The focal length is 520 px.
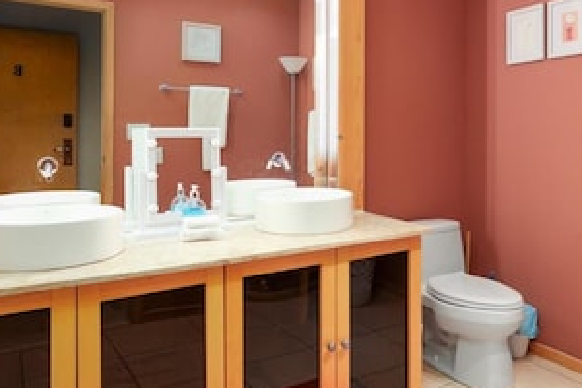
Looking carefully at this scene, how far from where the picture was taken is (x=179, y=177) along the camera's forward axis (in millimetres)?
2266

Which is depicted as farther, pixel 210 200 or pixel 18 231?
pixel 210 200

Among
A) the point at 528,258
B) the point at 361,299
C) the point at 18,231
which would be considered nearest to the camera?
the point at 18,231

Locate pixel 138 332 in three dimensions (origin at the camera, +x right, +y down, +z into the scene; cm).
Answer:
(-44, 41, 170)

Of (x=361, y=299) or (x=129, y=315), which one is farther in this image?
(x=361, y=299)

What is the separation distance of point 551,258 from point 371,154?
1.06 metres

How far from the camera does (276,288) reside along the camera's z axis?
190 centimetres

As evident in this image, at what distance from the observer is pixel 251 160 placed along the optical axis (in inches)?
95.5

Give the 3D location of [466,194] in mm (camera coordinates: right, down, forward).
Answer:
(1055, 4, 2967)

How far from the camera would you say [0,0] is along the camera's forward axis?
1.94 m

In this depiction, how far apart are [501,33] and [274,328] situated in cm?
195

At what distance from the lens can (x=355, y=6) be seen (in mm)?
2451

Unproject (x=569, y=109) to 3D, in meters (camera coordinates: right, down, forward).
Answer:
(1.37, -0.41, 2.33)

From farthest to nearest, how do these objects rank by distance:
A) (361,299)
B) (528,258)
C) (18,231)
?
(528,258) → (361,299) → (18,231)

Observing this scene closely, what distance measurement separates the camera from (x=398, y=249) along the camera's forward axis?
2131mm

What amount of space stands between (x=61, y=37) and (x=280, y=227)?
106 cm

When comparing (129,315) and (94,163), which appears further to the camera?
(94,163)

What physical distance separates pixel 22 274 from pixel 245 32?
1.32m

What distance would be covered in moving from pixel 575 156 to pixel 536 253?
55 centimetres

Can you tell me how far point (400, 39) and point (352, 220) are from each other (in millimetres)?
1091

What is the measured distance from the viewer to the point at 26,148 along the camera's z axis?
201 cm

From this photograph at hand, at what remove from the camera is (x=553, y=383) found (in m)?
2.34

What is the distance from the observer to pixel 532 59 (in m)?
2.47
